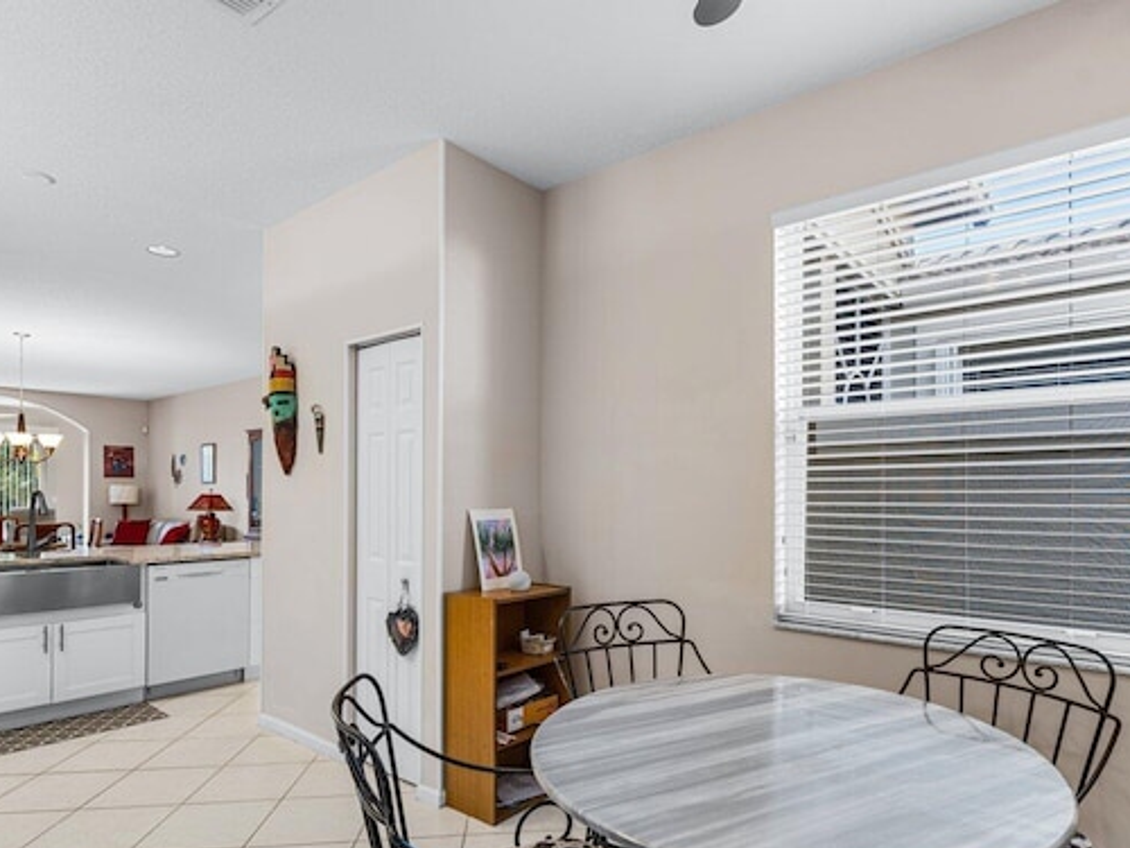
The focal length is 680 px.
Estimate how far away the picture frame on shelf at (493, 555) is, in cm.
292.6
